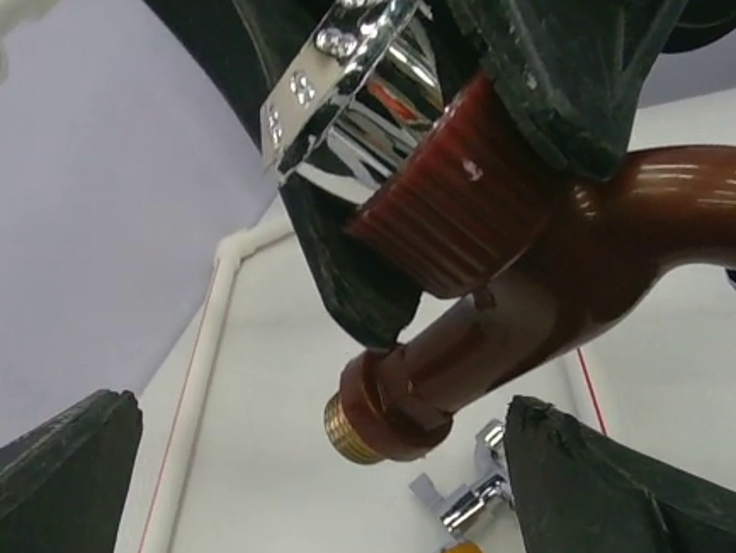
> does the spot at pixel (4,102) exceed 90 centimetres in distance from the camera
Nope.
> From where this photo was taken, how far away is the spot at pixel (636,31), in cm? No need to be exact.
12 centimetres.
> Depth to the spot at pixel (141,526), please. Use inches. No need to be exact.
23 inches.
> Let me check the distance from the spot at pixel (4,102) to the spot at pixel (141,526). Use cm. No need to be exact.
44 centimetres.
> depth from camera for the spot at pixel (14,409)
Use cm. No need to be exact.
64 centimetres.
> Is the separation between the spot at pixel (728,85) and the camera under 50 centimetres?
Nope.
